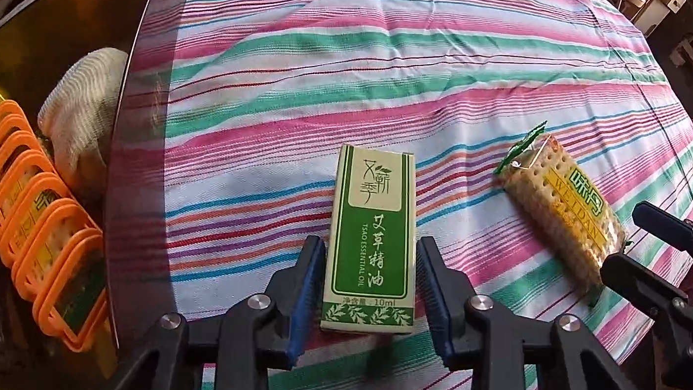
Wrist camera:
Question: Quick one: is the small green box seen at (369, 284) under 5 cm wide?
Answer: yep

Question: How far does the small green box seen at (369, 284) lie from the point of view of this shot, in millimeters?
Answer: 97 mm

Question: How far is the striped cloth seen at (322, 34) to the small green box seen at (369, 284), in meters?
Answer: 0.157 m

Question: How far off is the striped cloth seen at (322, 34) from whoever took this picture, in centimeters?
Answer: 18.5 cm

